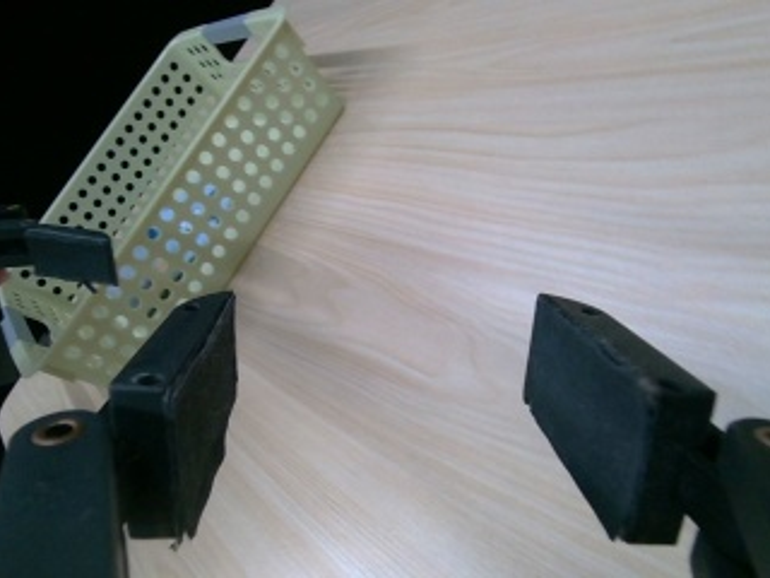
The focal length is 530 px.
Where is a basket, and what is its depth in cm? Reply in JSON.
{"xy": [196, 162], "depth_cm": 33.9}
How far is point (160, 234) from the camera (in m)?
0.339
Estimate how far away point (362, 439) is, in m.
0.246
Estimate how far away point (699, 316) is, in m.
0.182
